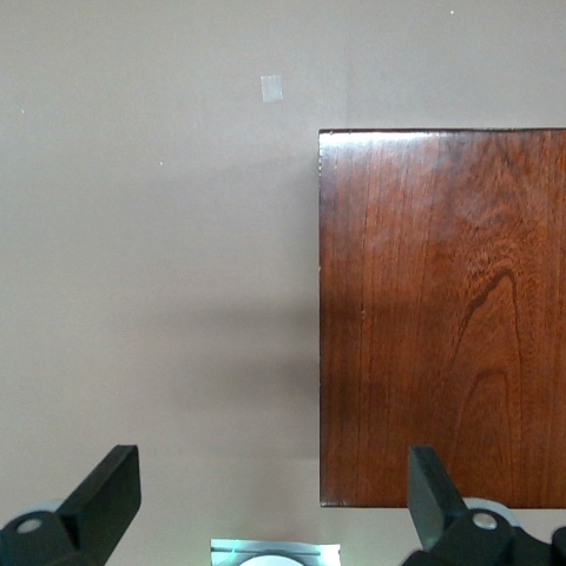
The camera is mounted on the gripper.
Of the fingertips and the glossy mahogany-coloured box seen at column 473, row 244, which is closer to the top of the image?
The glossy mahogany-coloured box seen at column 473, row 244

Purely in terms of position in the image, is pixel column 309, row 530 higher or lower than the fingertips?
Lower

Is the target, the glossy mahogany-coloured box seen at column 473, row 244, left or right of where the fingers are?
Right

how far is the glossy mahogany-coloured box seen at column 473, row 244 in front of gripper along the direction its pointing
22.3 centimeters

